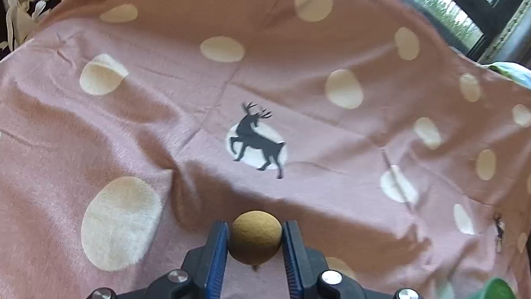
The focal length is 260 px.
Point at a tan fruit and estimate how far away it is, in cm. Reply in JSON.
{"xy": [255, 241], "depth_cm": 11.0}
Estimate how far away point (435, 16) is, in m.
0.900
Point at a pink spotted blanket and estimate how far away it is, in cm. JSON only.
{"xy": [48, 109], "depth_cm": 19.0}
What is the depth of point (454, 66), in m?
0.415
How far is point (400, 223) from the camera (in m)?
0.239
